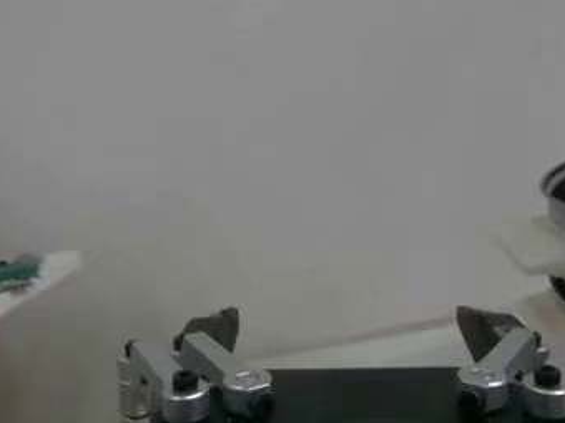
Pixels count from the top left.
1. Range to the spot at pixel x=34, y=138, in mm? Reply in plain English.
717 mm.
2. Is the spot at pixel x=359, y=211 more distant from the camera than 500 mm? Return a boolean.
True
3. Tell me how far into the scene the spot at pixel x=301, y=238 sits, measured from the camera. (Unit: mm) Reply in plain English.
Maybe 703 mm.
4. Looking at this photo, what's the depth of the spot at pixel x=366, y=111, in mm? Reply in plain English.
Roughly 653 mm.
